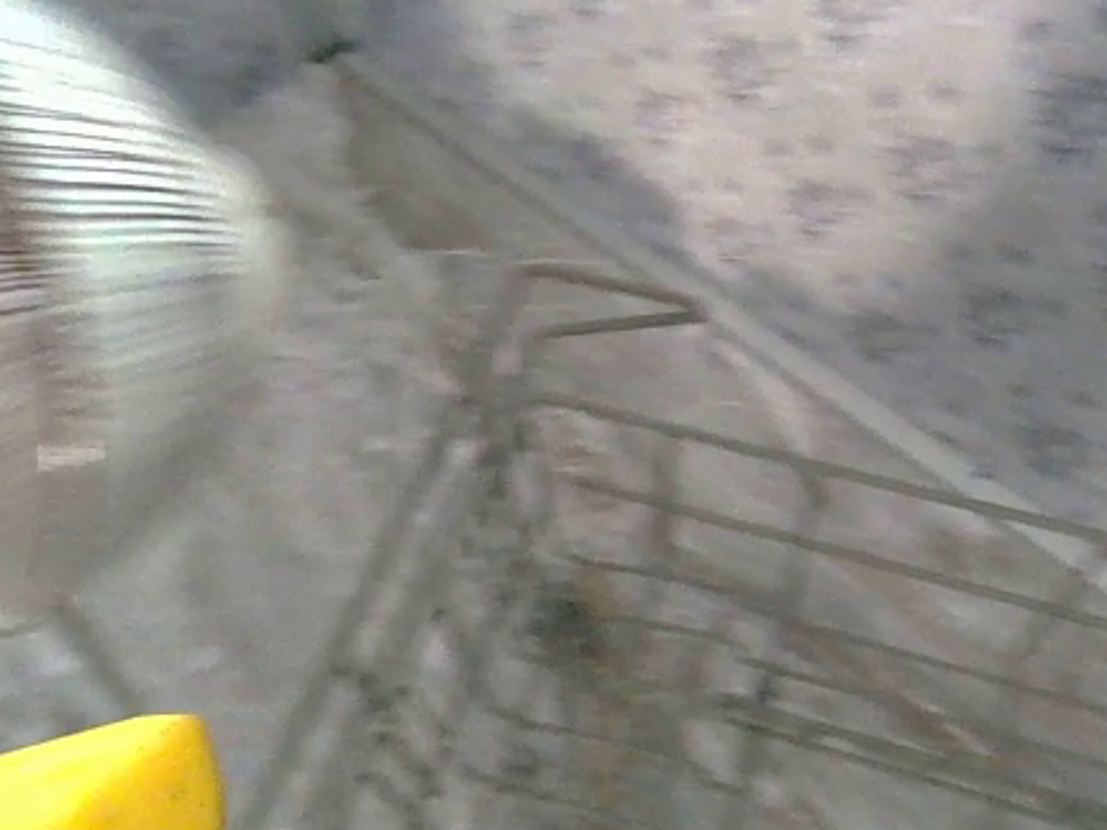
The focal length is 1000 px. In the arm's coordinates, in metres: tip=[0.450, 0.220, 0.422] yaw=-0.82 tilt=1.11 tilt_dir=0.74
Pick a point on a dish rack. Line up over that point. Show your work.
Dish rack: at (675, 708)
Going straight down, the gripper lands: below the picture
Error right in the picture ≈ 0.010 m
Error up in the picture ≈ 0.149 m
Picture right, in the arm's axes = (cos(yaw), sin(yaw)) = (cos(-0.82), sin(-0.82)) = (0.682, -0.731)
Picture up, in the arm's axes = (-sin(yaw), cos(yaw)) = (0.731, 0.682)
Move = error right × picture right + error up × picture up = 0.010 × (0.682, -0.731) + 0.149 × (0.731, 0.682) = (0.116, 0.094) m
New position = tip + move = (0.450, 0.220) + (0.116, 0.094) = (0.566, 0.314) m
Length of the move = √(0.116² + 0.094²) = 0.149 m
Lined up already (within 0.02 m)? 0.149 ≥ 0.02, so no
